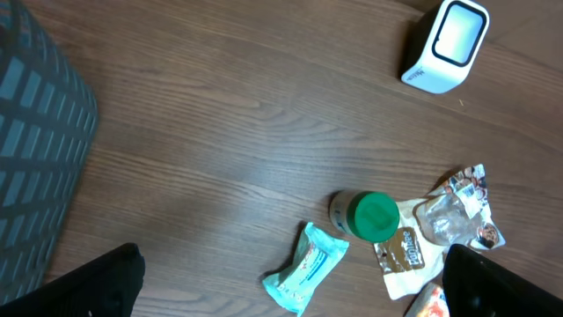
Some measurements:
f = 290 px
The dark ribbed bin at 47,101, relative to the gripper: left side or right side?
I'd say left.
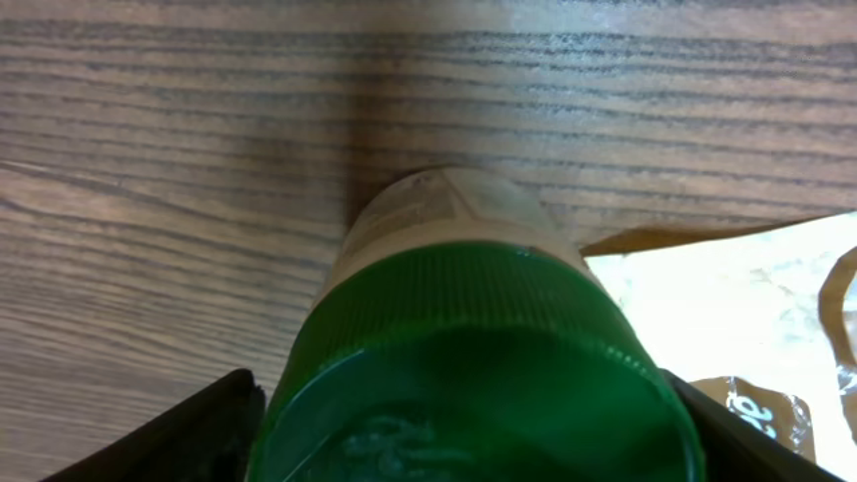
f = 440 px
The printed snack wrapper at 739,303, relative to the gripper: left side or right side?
I'd say right.
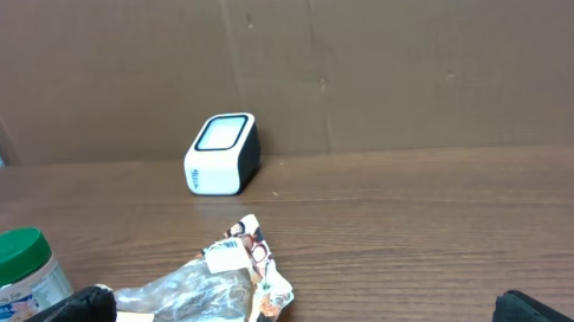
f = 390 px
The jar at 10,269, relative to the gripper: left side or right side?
I'd say left.
